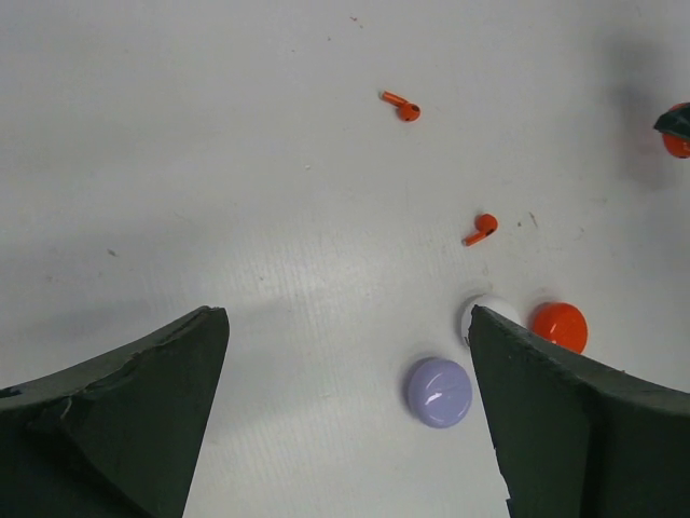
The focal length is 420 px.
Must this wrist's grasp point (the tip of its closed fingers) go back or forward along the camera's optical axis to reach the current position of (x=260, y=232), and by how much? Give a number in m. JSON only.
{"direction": "forward", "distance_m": 0.130}

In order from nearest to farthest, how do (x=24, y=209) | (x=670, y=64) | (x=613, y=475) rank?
(x=613, y=475)
(x=24, y=209)
(x=670, y=64)

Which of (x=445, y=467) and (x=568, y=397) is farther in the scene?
(x=445, y=467)

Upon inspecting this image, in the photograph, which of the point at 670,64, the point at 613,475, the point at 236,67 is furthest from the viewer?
the point at 670,64

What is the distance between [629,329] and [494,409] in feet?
1.160

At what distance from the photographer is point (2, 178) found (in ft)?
0.760

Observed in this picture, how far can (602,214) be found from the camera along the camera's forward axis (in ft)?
1.276

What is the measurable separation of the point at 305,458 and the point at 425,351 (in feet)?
0.372

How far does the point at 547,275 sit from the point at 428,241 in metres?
0.120

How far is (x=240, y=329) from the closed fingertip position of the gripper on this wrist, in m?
0.142

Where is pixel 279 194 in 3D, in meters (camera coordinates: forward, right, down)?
(0.285, -0.044, -0.046)

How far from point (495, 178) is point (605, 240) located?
13.3 cm

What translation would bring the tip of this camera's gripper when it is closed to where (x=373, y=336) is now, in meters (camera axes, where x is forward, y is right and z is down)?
(0.154, 0.020, 0.034)

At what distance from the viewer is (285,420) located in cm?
27.8

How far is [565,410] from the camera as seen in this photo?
8.1 cm

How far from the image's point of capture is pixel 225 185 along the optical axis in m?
0.273

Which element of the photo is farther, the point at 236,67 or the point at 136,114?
the point at 236,67

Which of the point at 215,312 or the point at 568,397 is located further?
the point at 215,312

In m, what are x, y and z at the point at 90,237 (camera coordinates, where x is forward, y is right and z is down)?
(0.245, -0.149, -0.015)

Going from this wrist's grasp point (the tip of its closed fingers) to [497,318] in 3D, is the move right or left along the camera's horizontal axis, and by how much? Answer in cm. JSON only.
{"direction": "right", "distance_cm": 4.5}

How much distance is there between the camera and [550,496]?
8.7 centimetres

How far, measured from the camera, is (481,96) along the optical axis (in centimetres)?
34.9

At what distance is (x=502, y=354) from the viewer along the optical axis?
11.4 cm

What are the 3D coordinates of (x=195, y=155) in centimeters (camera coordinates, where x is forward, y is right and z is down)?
(26.8, -9.5, -6.8)

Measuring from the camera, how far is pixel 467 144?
1.119ft

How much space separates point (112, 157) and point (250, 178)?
8.2 cm

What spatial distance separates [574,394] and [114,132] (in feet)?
0.893
